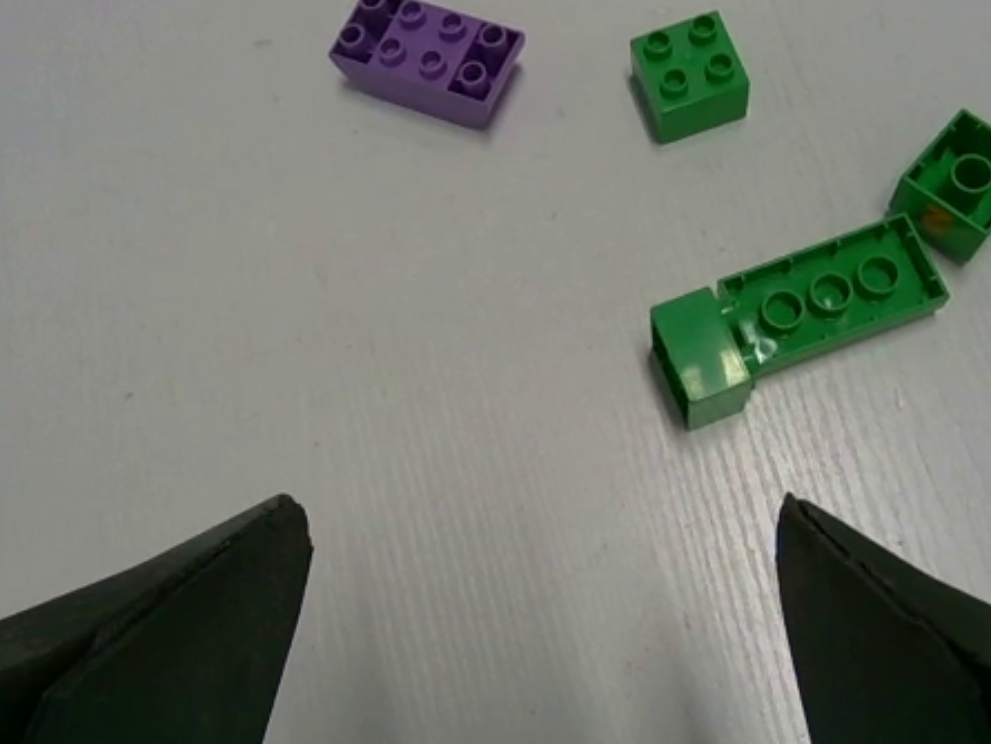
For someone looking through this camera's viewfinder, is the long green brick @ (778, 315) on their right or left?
right
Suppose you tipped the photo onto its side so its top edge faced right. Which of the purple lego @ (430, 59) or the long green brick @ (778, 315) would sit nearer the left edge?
the long green brick
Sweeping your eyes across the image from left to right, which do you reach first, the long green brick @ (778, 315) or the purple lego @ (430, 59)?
the purple lego
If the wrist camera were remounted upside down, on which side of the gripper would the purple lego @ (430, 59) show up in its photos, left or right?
right
